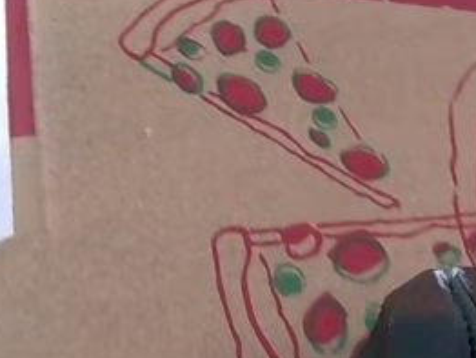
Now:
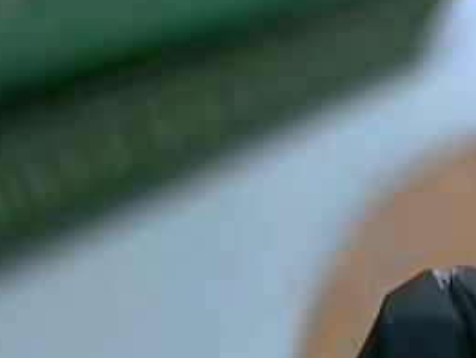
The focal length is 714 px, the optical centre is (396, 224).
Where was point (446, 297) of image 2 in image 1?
on the gripper
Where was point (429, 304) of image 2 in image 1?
on the gripper
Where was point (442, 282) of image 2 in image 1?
on the gripper
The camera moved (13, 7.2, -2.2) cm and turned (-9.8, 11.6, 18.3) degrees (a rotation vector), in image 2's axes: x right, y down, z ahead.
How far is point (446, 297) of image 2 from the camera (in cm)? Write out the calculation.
Match in image 1: it moves with the camera, so can't triangulate
Estimated depth ≈ 8.1 cm
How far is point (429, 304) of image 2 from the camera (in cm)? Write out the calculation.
Match in image 1: it moves with the camera, so can't triangulate
Estimated depth ≈ 7.8 cm
